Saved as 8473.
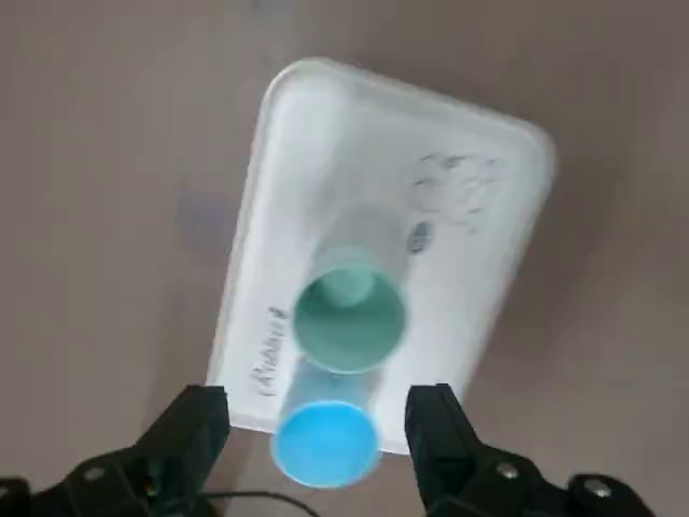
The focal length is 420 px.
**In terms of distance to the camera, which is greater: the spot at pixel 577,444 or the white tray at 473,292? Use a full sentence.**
Of the spot at pixel 577,444 and the white tray at 473,292, the more distant from the viewpoint is the spot at pixel 577,444.

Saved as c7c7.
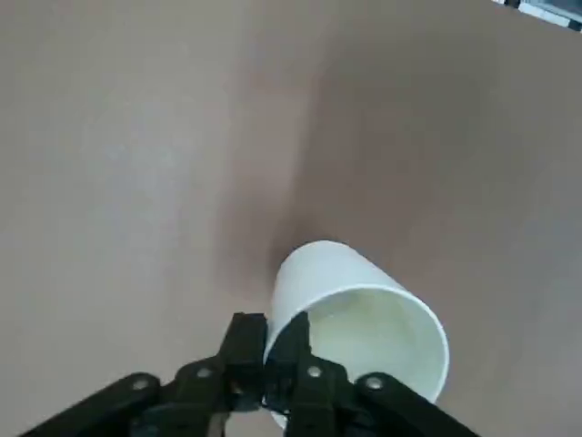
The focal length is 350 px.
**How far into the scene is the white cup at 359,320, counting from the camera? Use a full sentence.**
From the lens, the white cup at 359,320 is about 7.9 in away.

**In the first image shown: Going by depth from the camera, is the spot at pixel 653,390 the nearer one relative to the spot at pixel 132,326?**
Nope.

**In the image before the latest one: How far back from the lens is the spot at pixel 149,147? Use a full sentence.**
The distance from the camera to the spot at pixel 149,147 is 11.8 in.

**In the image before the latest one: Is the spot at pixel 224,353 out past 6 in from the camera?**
Yep.

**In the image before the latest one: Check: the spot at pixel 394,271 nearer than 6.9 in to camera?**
Nope.

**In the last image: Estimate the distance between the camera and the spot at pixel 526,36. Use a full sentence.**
The spot at pixel 526,36 has a depth from the camera of 7.5 in.

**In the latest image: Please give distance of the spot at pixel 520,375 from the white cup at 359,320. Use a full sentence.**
The estimated distance from the white cup at 359,320 to the spot at pixel 520,375 is 5.9 in.

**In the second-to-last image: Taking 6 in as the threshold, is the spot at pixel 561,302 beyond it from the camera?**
Yep.

